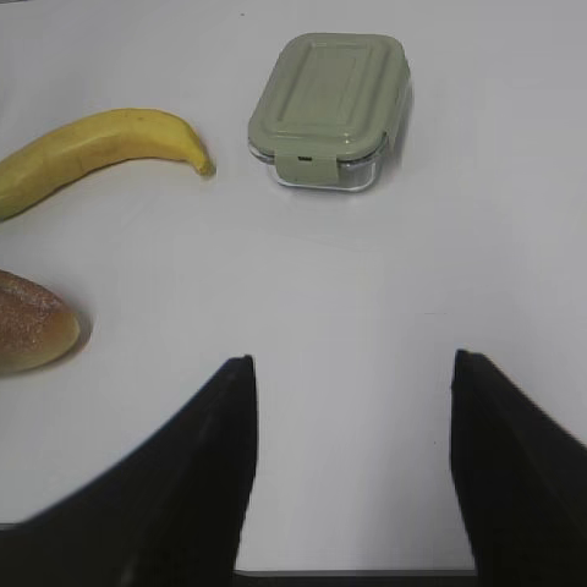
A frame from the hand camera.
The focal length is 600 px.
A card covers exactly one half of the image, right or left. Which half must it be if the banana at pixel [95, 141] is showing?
right
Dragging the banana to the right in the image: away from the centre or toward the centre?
toward the centre
